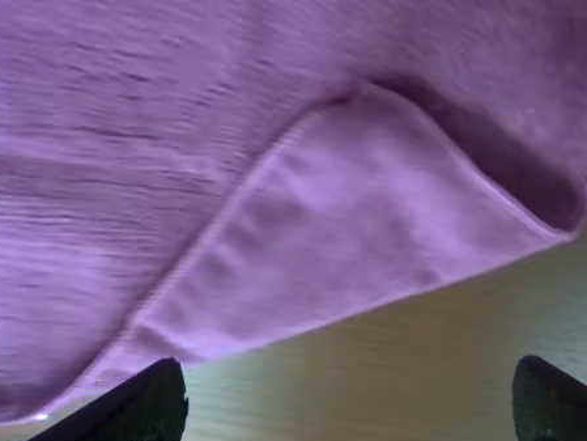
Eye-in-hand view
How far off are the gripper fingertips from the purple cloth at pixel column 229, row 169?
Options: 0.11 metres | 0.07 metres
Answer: 0.11 metres
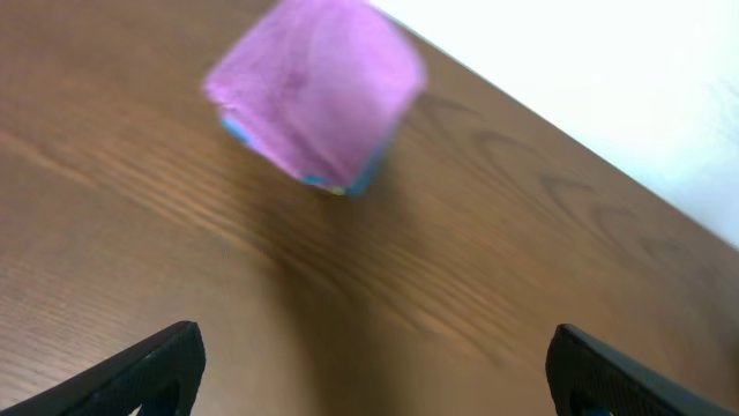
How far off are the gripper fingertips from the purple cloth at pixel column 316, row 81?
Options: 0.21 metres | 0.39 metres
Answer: 0.21 metres
